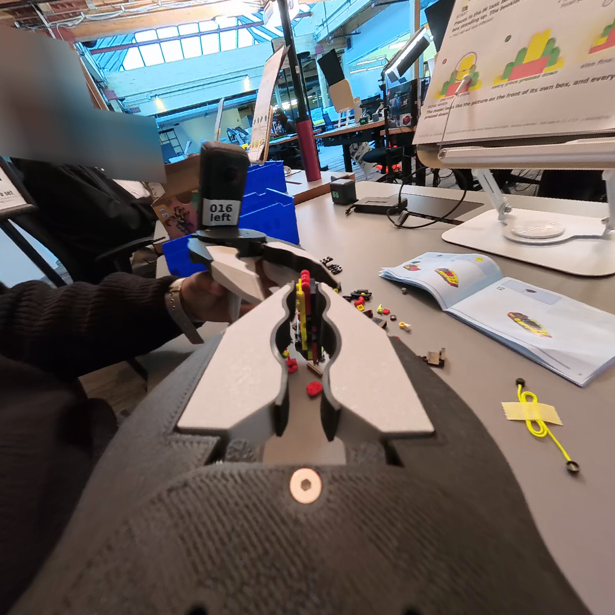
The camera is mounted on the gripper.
- the point at <65, 486> z distance from camera (metres): 0.21
- the point at <452, 203> depth from viewpoint (metres): 0.59
- the point at <304, 516> observed depth (metres): 0.05
- the point at <266, 358> / the point at <452, 203> distance (metres): 0.66
